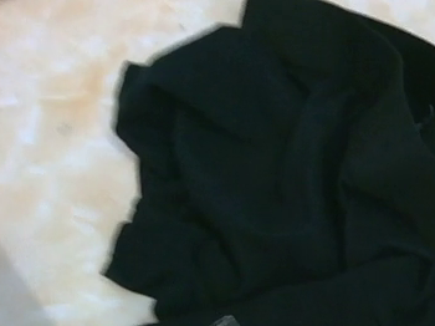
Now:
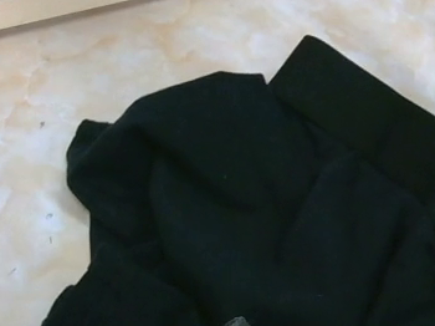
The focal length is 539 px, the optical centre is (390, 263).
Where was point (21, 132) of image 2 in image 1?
[166, 34]
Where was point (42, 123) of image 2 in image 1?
[181, 26]
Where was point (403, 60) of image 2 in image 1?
out of view
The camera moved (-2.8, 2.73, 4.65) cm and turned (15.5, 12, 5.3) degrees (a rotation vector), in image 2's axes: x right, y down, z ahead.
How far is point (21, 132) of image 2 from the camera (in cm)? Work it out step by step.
In image 1: (166, 34)
Lens distortion: too large to triangulate
Depth by eye ≈ 24.8 cm
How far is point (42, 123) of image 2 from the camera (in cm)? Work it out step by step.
In image 1: (181, 26)
Lens distortion: too large to triangulate
Depth by eye ≈ 25.4 cm
